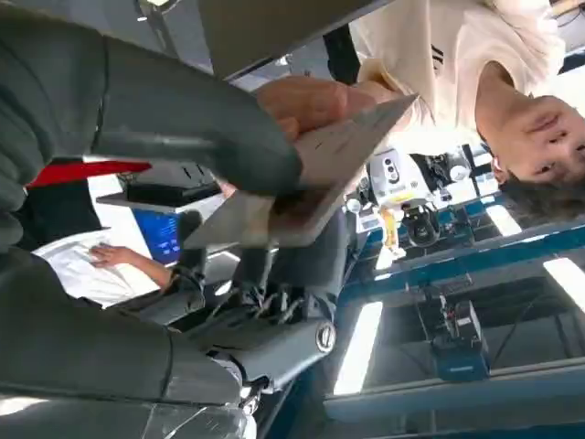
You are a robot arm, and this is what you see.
Q1. How far from the camera would you say the spot at [242, 44] is? (in cm) Return JSON.
A1. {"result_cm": 21.1}

Q2. Checking: how far is the spot at [416, 207] from my camera right now? (in cm) Return JSON.
A2. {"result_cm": 182.2}

Q3. Please report how much more distance separates the camera from the spot at [409, 170] than from the spot at [246, 26]. (in cm) Return JSON.
A3. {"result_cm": 152.9}

Q4. Between the spot at [416, 207] and the spot at [246, 26], what's the distance? (in cm) Return JSON.
A4. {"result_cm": 171.8}

Q5. Distance of the spot at [409, 170] relative to the spot at [242, 44]? (in cm) Return JSON.
A5. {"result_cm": 162.6}

